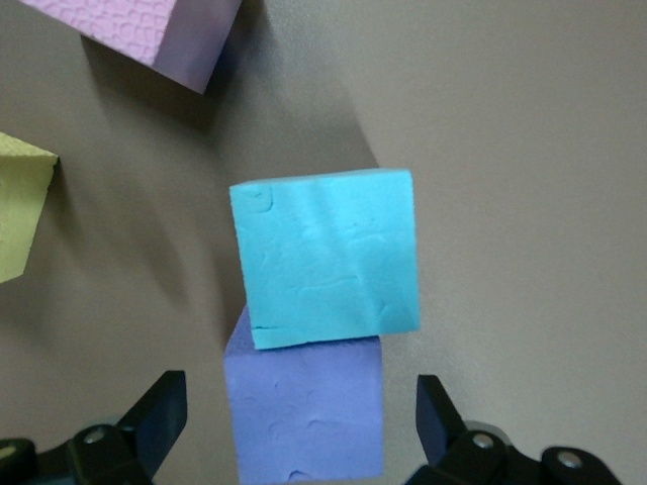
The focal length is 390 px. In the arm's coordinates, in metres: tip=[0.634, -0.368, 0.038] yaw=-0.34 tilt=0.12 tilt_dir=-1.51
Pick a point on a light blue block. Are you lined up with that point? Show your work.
Light blue block: pixel (327, 241)
Where the gripper would land: (302, 394)
Gap right in the image ≈ 0.011 m
Gap up in the image ≈ 0.069 m
Image right, in the arm's axes = (cos(yaw), sin(yaw)) = (cos(-0.34), sin(-0.34)) = (0.943, -0.333)
Image up, in the arm's axes = (-sin(yaw), cos(yaw)) = (0.333, 0.943)
Move = gap right · image right + gap up · image up = 0.011 · (0.943, -0.333) + 0.069 · (0.333, 0.943) = (0.033, 0.061) m
Target = tip + move = (0.634, -0.368) + (0.033, 0.061) = (0.667, -0.307) m
Distance to move = √(0.033² + 0.061²) = 0.069 m
Lined up (within 0.02 m)? 0.069 ≥ 0.02, so no
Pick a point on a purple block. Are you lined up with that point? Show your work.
Purple block: pixel (304, 401)
Where the gripper would land: (302, 394)
Gap right in the image ≈ 0.002 m
Gap up in the image ≈ 0.006 m
Image right, in the arm's axes = (cos(yaw), sin(yaw)) = (cos(-0.34), sin(-0.34)) = (0.943, -0.333)
Image up, in the arm's axes = (-sin(yaw), cos(yaw)) = (0.333, 0.943)
Move = gap right · image right + gap up · image up = 0.002 · (0.943, -0.333) + 0.006 · (0.333, 0.943) = (0.004, 0.005) m
Target = tip + move = (0.634, -0.368) + (0.004, 0.005) = (0.638, -0.363) m
Distance to move = √(0.004² + 0.005²) = 0.006 m
Lined up (within 0.02 m)? 0.006 < 0.02, so yes
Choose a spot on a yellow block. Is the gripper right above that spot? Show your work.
Yellow block: pixel (25, 164)
Where the gripper would land: (302, 394)
Gap right in the image ≈ -0.113 m
Gap up in the image ≈ 0.097 m
Image right, in the arm's axes = (cos(yaw), sin(yaw)) = (cos(-0.34), sin(-0.34)) = (0.943, -0.333)
Image up, in the arm's axes = (-sin(yaw), cos(yaw)) = (0.333, 0.943)
Move = gap right · image right + gap up · image up = -0.113 · (0.943, -0.333) + 0.097 · (0.333, 0.943) = (-0.074, 0.129) m
Target = tip + move = (0.634, -0.368) + (-0.074, 0.129) = (0.560, -0.239) m
Distance to move = √((-0.074)² + 0.129²) = 0.149 m
Lined up (within 0.02 m)? 0.149 ≥ 0.02, so no
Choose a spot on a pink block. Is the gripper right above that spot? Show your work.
Pink block: pixel (176, 37)
Where the gripper would land: (302, 394)
Gap right in the image ≈ -0.036 m
Gap up in the image ≈ 0.135 m
Image right, in the arm's axes = (cos(yaw), sin(yaw)) = (cos(-0.34), sin(-0.34)) = (0.943, -0.333)
Image up, in the arm's axes = (-sin(yaw), cos(yaw)) = (0.333, 0.943)
Move = gap right · image right + gap up · image up = -0.036 · (0.943, -0.333) + 0.135 · (0.333, 0.943) = (0.011, 0.139) m
Target = tip + move = (0.634, -0.368) + (0.011, 0.139) = (0.645, -0.229) m
Distance to move = √(0.011² + 0.139²) = 0.139 m
Lined up (within 0.02 m)? 0.139 ≥ 0.02, so no
